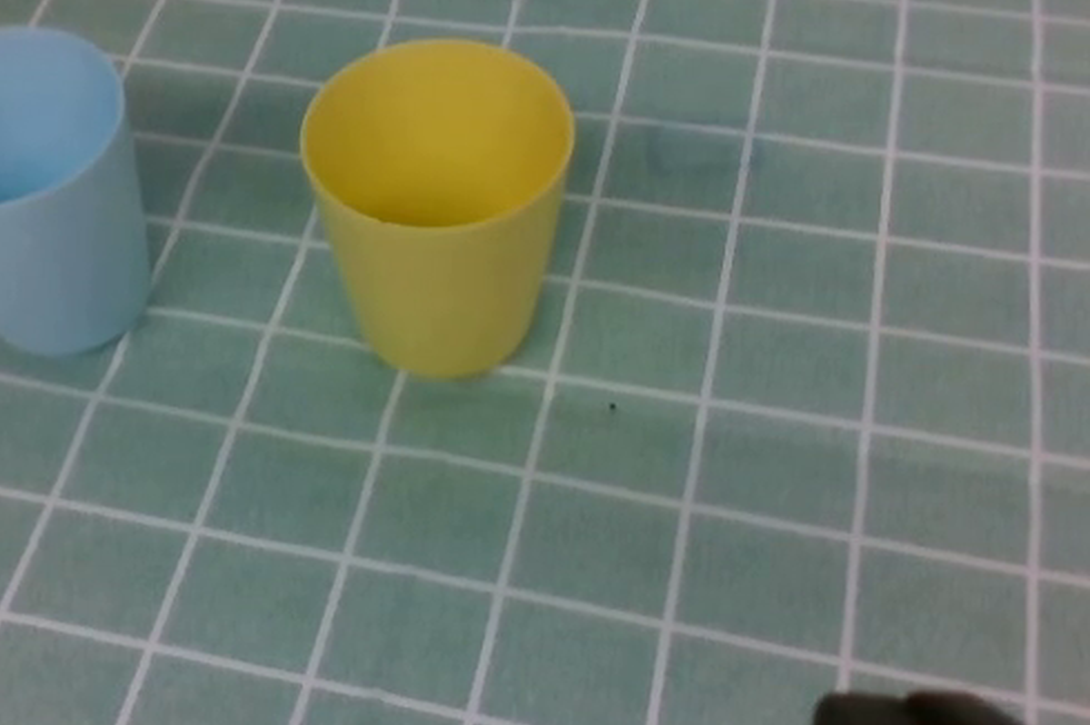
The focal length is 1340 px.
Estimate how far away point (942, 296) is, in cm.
44.6
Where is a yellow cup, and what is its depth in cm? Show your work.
Location: (439, 203)
Endpoints: (437, 41), (437, 376)
Apparent size = 376 − 41 = 335 px
True size ≈ 10.4 cm
Depth = focal length × true size ÷ apparent size = 1340 × 10.4 ÷ 335 = 41.6 cm
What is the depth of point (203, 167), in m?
0.503
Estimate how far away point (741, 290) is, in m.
0.453
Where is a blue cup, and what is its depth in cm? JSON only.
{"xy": [12, 176], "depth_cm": 45.1}
